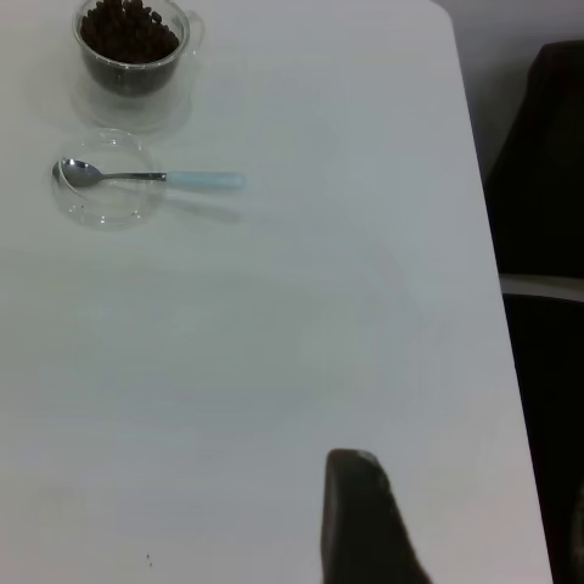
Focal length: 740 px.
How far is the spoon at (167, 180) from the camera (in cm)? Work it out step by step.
Real size ≈ 14.7 cm
Edge pixels: (52, 171), (241, 187)
Size in the image = √((241 − 52)² + (187 − 171)²) = 190 px
Distance from the camera = focal length × real size / size in the image = 740 × 14.7 / 190 = 57.3 cm
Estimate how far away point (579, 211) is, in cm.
91.3
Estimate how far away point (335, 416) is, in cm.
49.3
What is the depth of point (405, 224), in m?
0.585
